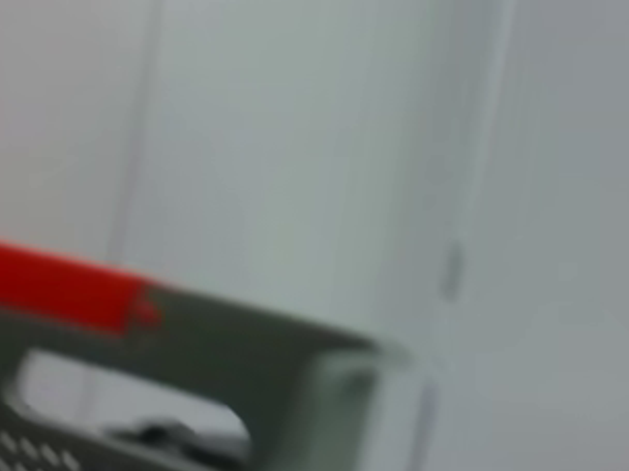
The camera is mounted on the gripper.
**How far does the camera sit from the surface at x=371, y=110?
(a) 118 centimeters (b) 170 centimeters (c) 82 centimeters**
(c)

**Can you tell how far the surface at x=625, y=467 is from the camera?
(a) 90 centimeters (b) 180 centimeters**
(a)

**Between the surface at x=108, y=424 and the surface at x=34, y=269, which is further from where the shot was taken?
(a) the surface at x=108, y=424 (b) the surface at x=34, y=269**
(a)

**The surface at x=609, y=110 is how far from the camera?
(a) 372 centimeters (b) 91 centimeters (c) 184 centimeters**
(b)

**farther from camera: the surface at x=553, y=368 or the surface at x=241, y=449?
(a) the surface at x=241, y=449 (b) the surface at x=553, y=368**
(b)

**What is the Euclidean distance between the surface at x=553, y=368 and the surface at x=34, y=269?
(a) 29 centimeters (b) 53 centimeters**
(b)

